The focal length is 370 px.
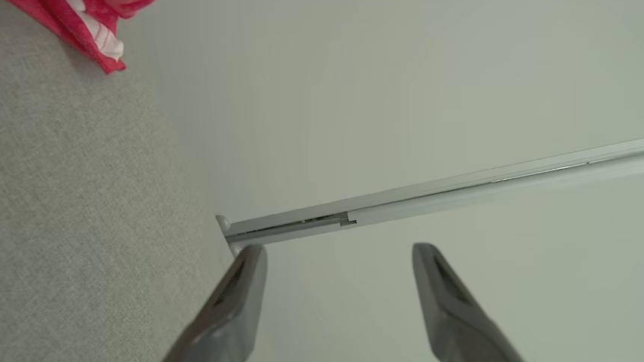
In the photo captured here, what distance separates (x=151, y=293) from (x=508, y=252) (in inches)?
29.80

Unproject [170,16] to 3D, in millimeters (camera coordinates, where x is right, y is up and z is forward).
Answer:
(-241, 261, 632)

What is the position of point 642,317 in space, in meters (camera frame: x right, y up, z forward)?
(0.822, -0.344, 0.835)

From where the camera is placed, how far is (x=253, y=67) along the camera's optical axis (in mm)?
657

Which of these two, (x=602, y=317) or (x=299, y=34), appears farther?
(x=602, y=317)

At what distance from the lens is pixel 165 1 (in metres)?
0.625

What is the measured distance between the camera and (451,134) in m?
0.691

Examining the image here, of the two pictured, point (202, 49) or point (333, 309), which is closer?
point (202, 49)

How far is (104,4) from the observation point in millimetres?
257

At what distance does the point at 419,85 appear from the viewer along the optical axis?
0.661 m

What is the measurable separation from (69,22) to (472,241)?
2.466 feet

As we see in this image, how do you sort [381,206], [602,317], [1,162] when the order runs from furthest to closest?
[602,317]
[381,206]
[1,162]

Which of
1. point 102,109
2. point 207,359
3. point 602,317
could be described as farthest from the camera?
point 602,317

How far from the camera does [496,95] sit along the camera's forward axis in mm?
663

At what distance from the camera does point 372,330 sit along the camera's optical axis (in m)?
0.865

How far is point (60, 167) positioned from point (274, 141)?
50.4 cm

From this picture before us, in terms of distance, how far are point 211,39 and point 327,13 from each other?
0.635 ft

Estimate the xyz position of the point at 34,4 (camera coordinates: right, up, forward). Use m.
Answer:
(-0.156, 0.096, 0.216)

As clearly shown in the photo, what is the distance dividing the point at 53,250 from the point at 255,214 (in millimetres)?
577

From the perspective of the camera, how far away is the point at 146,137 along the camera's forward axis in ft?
1.008

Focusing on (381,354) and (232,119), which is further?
(381,354)

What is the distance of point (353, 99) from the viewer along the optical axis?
0.671 metres

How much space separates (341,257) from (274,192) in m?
0.203
